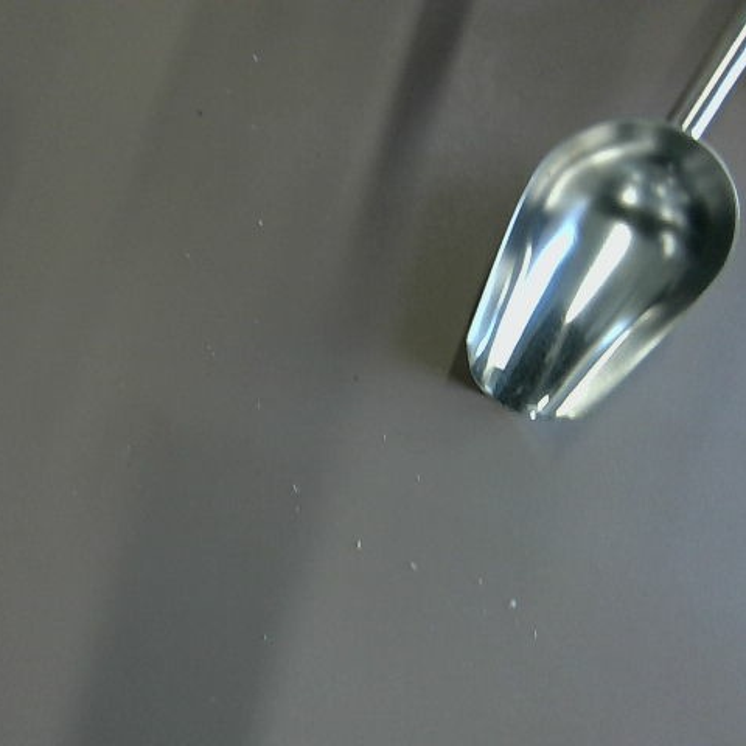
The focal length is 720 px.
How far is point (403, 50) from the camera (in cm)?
39.3
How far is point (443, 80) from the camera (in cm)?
38.9
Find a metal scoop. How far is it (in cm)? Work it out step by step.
Pixel: (622, 229)
Endpoints: (569, 139), (719, 268)
Size in the image = sqrt((719 - 569)^2 + (268 - 139)^2) = 198 px
True size ≈ 9.1 cm
Depth = focal length * true size / size in the image = 720 * 9.1 / 198 = 33.1 cm
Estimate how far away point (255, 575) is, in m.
0.363
